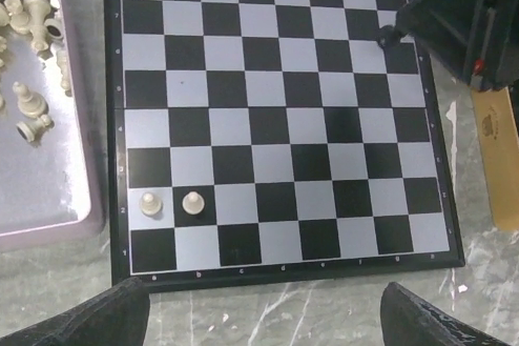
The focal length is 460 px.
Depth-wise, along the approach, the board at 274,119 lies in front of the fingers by 22.5 cm.
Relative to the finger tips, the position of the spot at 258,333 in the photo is lower.
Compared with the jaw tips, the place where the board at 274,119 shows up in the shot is higher.
